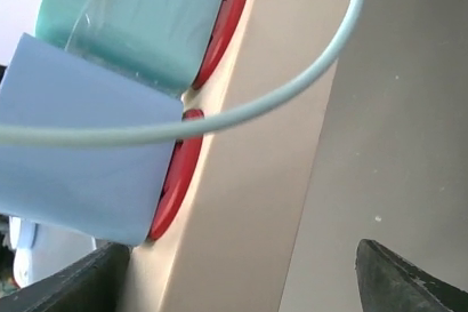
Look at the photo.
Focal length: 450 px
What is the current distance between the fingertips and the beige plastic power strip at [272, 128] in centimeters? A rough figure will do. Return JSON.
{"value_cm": 5}
